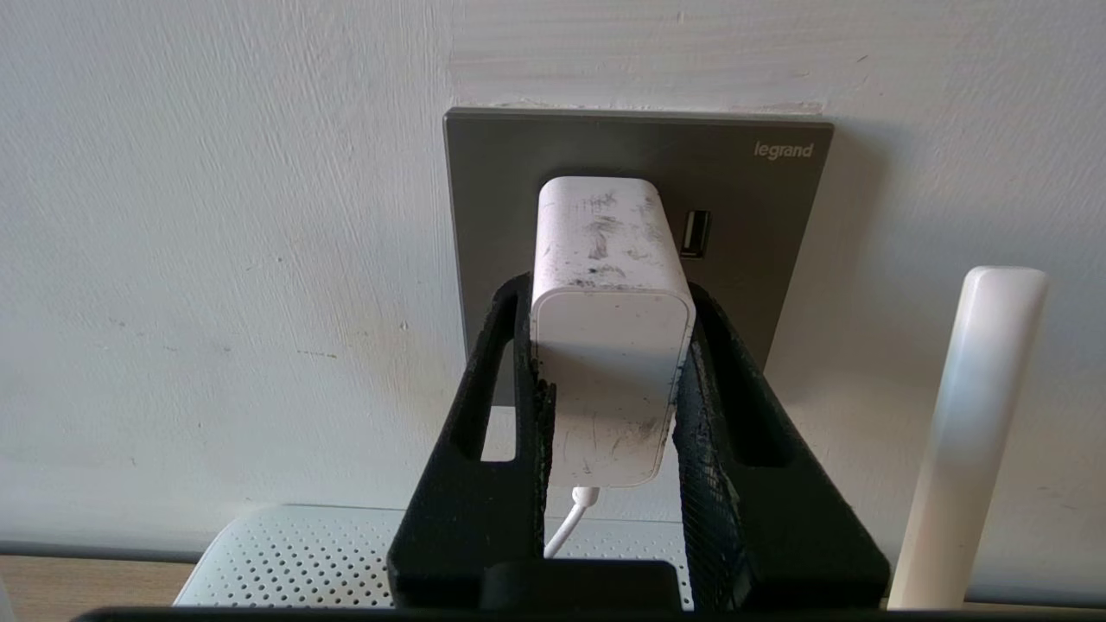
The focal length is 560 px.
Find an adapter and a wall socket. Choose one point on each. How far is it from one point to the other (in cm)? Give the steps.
Adapter: at (610, 311), depth ≈ 9.8 cm
Wall socket: at (493, 173), depth ≈ 13.0 cm
Difference in the image plane ≈ 4.0 cm
Depth difference = 13.0 − 9.8 = 3.2 cm
Distance = √(difference in the image plane² + depth difference²) = √(4.0² + 3.2²) = 5.1 cm
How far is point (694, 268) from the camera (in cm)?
13.9
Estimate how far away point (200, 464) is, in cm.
21.7
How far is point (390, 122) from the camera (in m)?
0.139
